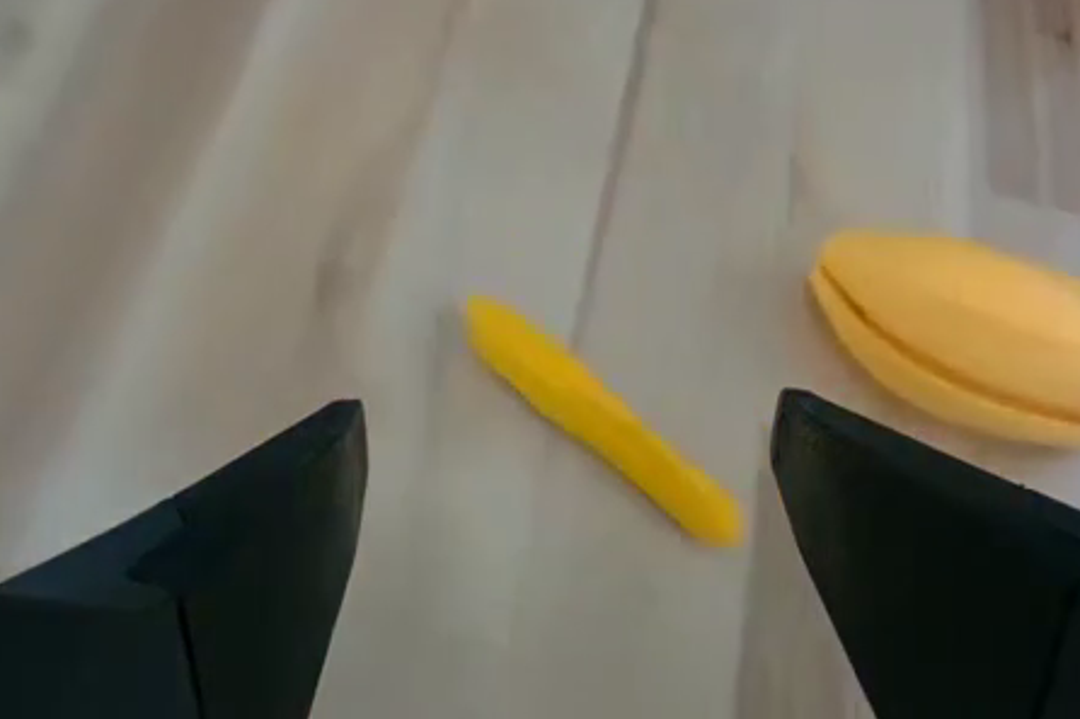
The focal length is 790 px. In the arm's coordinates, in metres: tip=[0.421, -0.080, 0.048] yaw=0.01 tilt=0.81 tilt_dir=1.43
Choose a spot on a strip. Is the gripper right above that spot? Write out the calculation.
Strip: pixel (596, 424)
Going straight down, the gripper lands at: (507, 499)
Gap right in the picture ≈ 0.016 m
Gap up in the picture ≈ 0.013 m
Picture right, in the arm's axes = (cos(yaw), sin(yaw)) = (cos(0.01), sin(0.01)) = (1.000, 0.010)
Picture up, in the arm's axes = (-sin(yaw), cos(yaw)) = (-0.010, 1.000)
Move = gap right × picture right + gap up × picture up = 0.016 × (1.000, 0.010) + 0.013 × (-0.010, 1.000) = (0.016, 0.013) m
Goal = tip + move = (0.421, -0.080) + (0.016, 0.013) = (0.437, -0.067) m
Length of the move = √(0.016² + 0.013²) = 0.021 m
Lined up (within 0.02 m)? 0.021 ≥ 0.02, so no
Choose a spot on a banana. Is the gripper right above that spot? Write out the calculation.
Banana: pixel (1035, 330)
Going straight down, the gripper lands at: (507, 499)
Gap right in the picture ≈ 0.095 m
Gap up in the picture ≈ 0.027 m
Picture right, in the arm's axes = (cos(yaw), sin(yaw)) = (cos(0.01), sin(0.01)) = (1.000, 0.010)
Picture up, in the arm's axes = (-sin(yaw), cos(yaw)) = (-0.010, 1.000)
Move = gap right × picture right + gap up × picture up = 0.095 × (1.000, 0.010) + 0.027 × (-0.010, 1.000) = (0.095, 0.028) m
Goal = tip + move = (0.421, -0.080) + (0.095, 0.028) = (0.516, -0.052) m
Length of the move = √(0.095² + 0.028²) = 0.099 m
Lined up (within 0.02 m)? 0.099 ≥ 0.02, so no
